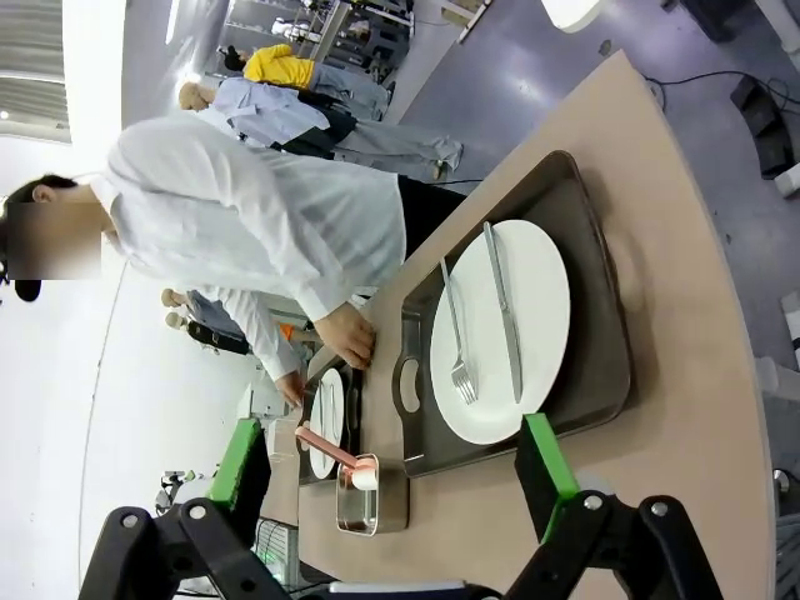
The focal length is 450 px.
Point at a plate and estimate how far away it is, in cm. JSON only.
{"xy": [534, 274], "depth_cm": 46.9}
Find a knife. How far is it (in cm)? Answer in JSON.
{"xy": [509, 328], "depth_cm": 48.4}
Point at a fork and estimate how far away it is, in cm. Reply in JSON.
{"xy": [459, 374], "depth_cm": 54.6}
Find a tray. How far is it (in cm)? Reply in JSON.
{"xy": [590, 390], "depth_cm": 37.9}
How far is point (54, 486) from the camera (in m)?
3.436
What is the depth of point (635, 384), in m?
0.341
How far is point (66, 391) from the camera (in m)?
3.896
